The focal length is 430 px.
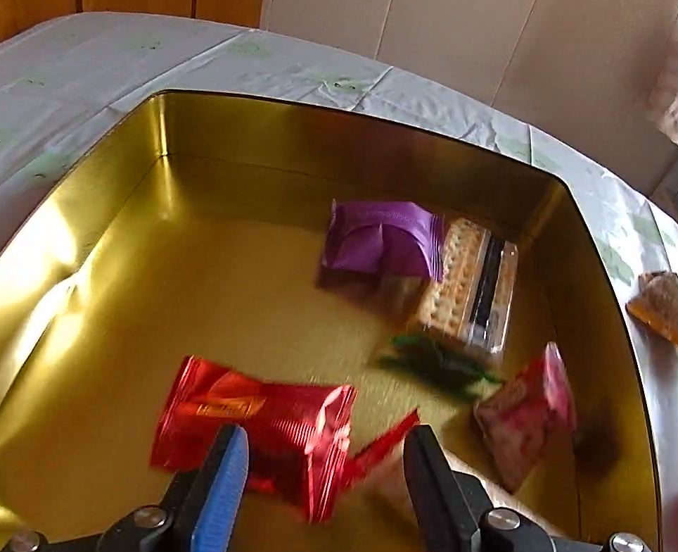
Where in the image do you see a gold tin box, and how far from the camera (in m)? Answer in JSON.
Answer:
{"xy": [60, 281], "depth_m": 0.185}

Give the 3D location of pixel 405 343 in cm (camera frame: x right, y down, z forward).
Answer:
(3.2, 3.3, 20.7)

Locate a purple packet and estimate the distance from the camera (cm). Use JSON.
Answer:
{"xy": [384, 239], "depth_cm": 21.9}

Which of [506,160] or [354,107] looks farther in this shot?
[354,107]

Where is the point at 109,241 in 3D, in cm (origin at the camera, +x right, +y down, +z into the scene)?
(-12.7, -2.2, 21.6)

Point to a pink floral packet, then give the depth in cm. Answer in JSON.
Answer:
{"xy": [528, 418], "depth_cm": 16.3}

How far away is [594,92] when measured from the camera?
1039 millimetres

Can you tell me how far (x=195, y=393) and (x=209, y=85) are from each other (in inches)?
11.76

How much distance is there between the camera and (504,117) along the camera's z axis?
426 millimetres

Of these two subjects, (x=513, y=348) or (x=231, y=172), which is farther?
(x=231, y=172)

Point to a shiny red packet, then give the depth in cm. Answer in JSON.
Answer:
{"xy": [257, 429], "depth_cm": 14.3}

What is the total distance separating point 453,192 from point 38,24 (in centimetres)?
67.3

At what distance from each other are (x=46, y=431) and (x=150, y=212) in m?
0.138

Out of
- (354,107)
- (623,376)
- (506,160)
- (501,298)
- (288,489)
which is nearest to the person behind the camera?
(288,489)

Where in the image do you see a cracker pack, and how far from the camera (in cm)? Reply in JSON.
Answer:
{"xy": [468, 288], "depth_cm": 21.5}

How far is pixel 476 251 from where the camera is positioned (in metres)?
0.235

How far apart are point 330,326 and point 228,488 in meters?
0.120

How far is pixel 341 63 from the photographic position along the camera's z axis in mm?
432

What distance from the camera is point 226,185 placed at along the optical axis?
0.262m

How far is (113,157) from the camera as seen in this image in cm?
21.3

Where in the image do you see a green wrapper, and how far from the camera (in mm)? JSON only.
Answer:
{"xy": [433, 362], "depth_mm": 201}

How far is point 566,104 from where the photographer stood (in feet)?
3.635

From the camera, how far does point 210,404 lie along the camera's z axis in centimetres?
15.3
